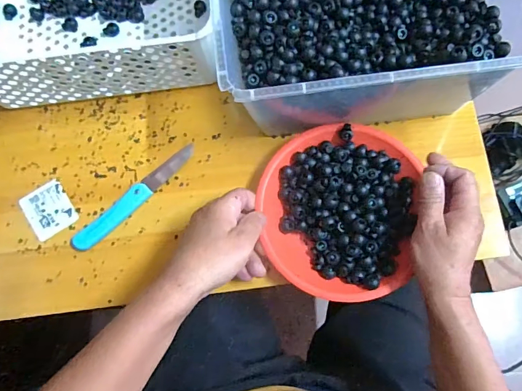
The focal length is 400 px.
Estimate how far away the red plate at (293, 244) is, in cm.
44.1
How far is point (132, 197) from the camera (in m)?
0.459
